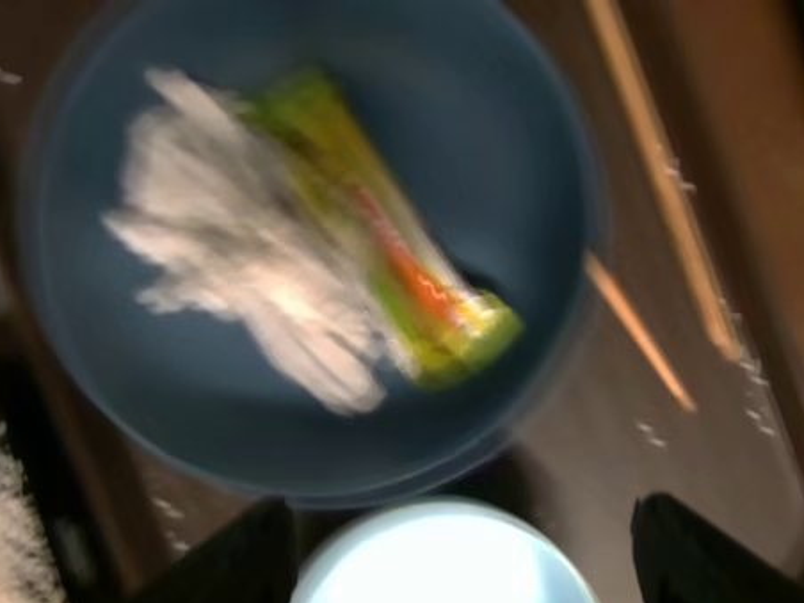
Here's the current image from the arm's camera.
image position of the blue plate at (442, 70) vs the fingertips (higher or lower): higher
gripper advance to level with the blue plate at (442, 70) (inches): 7
